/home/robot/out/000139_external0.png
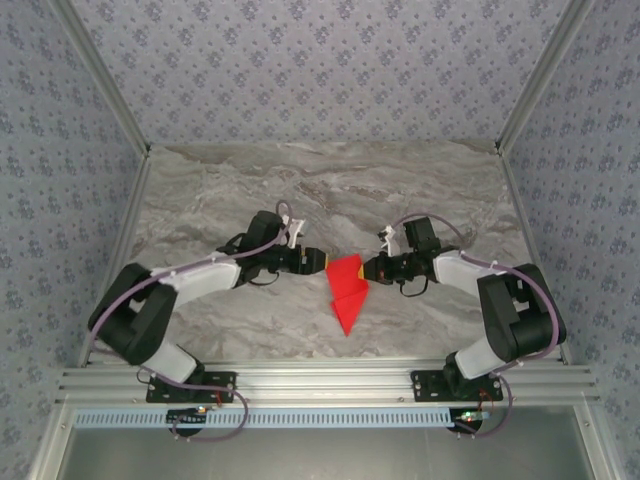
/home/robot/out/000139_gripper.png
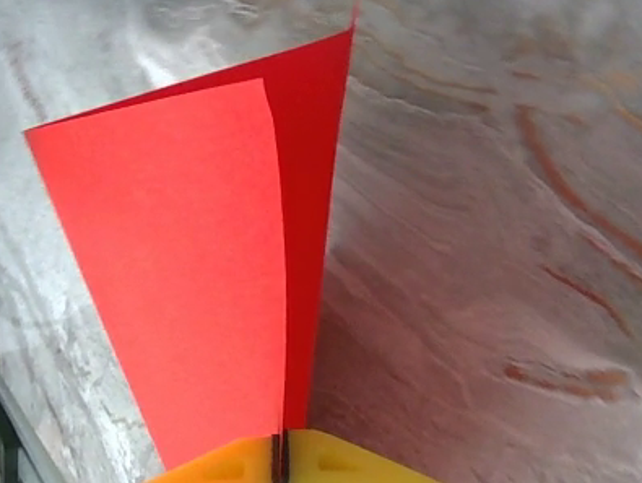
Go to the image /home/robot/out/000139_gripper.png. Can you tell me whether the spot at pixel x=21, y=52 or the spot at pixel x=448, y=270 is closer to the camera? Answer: the spot at pixel x=448, y=270
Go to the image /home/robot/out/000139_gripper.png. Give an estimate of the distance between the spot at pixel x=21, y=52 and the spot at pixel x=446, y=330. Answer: approx. 28.2 centimeters
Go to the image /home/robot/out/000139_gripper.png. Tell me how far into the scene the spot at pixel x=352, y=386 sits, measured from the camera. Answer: approx. 16.1 centimeters
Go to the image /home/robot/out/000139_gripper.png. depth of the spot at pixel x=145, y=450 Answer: approx. 25.6 centimeters
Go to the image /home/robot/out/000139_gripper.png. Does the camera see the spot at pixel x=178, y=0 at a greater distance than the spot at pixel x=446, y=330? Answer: yes
